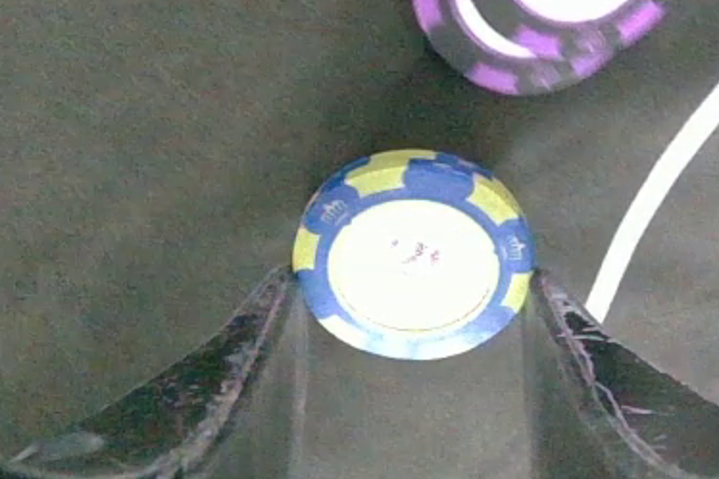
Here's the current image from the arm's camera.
Input: Range to the chip at (414, 233)? Tell me briefly.
Output: I'd say 133 mm.
Input: What's the chip at (414, 233)'s width? Tell me briefly.
Output: About 39 mm, judging by the image.
